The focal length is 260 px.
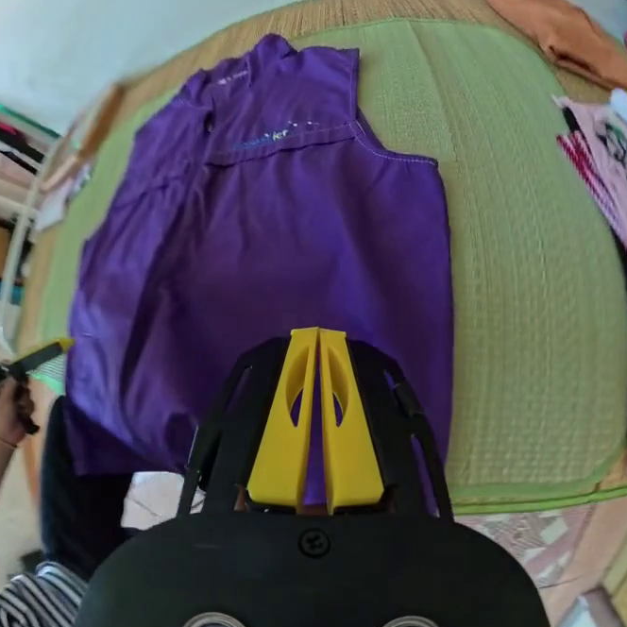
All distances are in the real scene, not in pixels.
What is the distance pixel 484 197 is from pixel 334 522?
11.37 inches

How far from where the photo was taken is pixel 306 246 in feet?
0.86

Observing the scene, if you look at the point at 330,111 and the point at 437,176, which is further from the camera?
the point at 330,111

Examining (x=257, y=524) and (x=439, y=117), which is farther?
(x=439, y=117)

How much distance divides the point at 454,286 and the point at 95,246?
1.934ft

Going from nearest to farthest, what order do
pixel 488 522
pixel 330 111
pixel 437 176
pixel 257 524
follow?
pixel 257 524 → pixel 488 522 → pixel 437 176 → pixel 330 111

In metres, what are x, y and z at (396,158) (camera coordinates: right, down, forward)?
(0.088, -0.168, 0.251)

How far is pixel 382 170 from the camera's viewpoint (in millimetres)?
254

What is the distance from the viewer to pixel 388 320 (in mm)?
213

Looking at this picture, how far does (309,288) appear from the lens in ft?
0.82

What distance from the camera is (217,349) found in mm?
269

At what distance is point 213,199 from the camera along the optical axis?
322mm

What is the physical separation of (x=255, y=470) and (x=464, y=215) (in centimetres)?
26.5

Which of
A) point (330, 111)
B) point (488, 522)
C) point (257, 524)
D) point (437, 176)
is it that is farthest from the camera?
point (330, 111)

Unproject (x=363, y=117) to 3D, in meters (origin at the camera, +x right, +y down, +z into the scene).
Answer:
(0.060, -0.245, 0.277)

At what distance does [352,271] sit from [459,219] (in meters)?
0.12

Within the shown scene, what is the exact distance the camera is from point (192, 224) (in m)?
0.32

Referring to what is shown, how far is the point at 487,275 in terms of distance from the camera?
0.21 metres

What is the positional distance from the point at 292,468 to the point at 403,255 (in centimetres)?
20.7

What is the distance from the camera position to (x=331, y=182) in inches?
10.62

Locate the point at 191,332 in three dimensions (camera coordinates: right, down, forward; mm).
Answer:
(-140, 20, 283)

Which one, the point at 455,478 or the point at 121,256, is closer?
the point at 455,478

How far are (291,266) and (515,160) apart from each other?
0.28m
